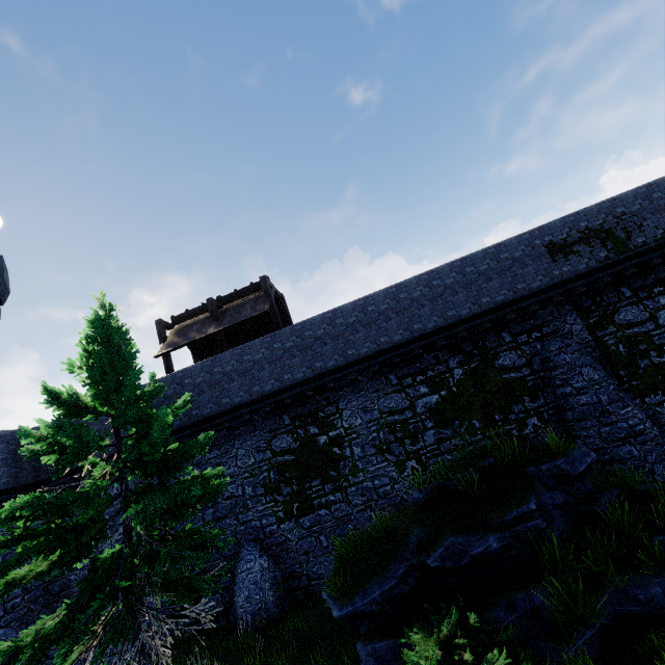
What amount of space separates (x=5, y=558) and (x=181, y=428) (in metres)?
8.53

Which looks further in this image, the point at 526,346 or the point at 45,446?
the point at 526,346

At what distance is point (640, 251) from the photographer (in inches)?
520

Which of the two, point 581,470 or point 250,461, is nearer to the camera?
point 581,470

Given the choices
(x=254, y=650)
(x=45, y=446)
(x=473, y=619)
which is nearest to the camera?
(x=473, y=619)

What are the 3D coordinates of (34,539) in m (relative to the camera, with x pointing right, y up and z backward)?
(-5.55, -3.86, -6.20)

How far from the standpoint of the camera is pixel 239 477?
1447cm

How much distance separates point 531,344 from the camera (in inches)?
536

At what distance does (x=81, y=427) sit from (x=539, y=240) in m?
16.7

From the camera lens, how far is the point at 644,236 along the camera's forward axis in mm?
13320

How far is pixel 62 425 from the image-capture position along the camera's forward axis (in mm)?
6734

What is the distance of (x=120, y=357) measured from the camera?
319 inches

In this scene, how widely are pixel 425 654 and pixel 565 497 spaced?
17.3ft

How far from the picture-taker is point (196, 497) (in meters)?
6.61

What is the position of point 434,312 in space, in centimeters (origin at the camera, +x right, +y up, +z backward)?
(434, 86, -1409)

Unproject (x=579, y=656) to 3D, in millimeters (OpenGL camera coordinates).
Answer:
(4415, -5791, -5949)

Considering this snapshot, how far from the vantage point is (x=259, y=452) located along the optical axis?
47.8ft

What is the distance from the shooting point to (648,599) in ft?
20.4

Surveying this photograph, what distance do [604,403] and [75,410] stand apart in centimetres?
1592

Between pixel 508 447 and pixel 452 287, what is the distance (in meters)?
6.98

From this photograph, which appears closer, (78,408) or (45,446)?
(45,446)

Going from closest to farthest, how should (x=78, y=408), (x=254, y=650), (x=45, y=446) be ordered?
(x=45, y=446), (x=78, y=408), (x=254, y=650)

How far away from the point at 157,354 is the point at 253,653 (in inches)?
473
